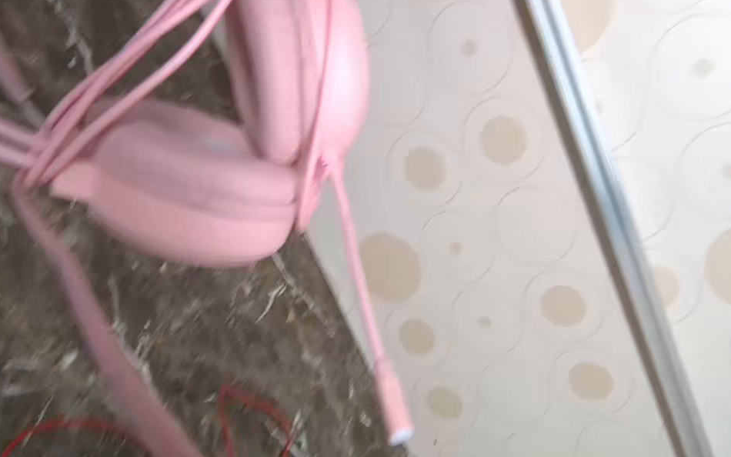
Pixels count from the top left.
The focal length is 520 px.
Measured from the camera, the surface at 491,440 is 31.8 inches away.
Measured from the camera, the surface at 723,454 is 26.3 inches away.
Measured from the camera, the surface at 231,150 is 9.8 inches away.
Measured from the camera, the surface at 560,312 is 26.9 inches away.
